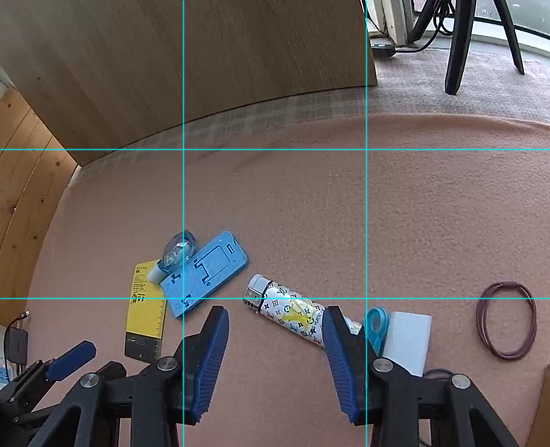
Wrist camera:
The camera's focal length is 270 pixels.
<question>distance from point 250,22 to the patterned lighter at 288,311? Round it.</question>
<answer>27 centimetres.</answer>
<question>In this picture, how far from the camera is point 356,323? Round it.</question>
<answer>15 centimetres.</answer>
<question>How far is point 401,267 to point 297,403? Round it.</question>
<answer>11 centimetres.</answer>
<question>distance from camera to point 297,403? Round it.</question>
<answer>14 centimetres.</answer>
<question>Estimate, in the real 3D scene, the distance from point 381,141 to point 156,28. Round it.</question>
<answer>27 centimetres.</answer>
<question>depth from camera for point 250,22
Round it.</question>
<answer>21 centimetres.</answer>
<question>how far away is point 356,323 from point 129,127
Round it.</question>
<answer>40 centimetres.</answer>
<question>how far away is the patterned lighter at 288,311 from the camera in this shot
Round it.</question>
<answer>16 centimetres.</answer>
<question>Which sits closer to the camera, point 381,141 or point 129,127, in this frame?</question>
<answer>Point 381,141.</answer>
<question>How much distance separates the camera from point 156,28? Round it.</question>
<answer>22 centimetres.</answer>
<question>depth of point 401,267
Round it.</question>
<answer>16 centimetres.</answer>
